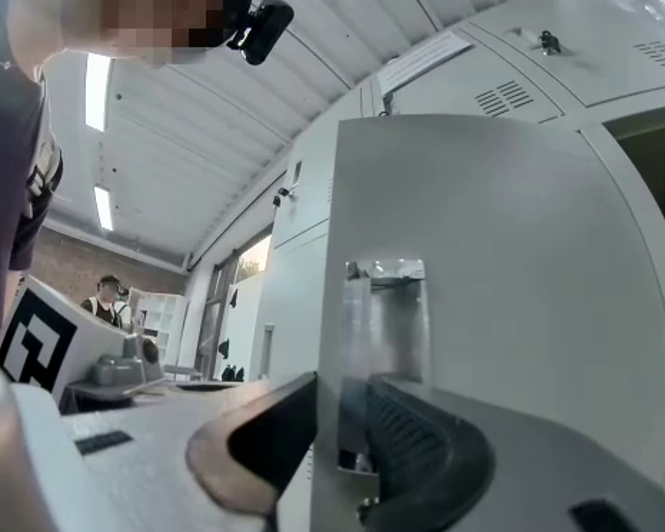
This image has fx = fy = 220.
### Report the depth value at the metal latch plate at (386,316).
That's 11.4 cm.

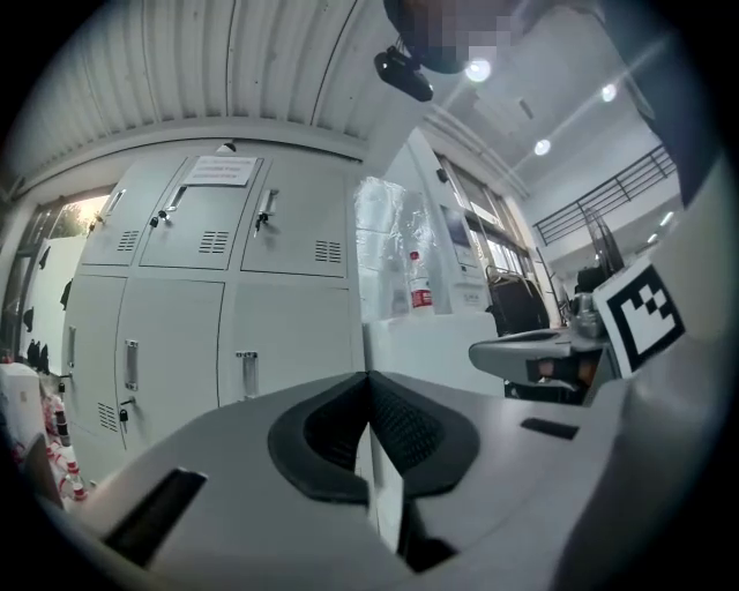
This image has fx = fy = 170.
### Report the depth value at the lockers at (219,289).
That's 31.4 cm.

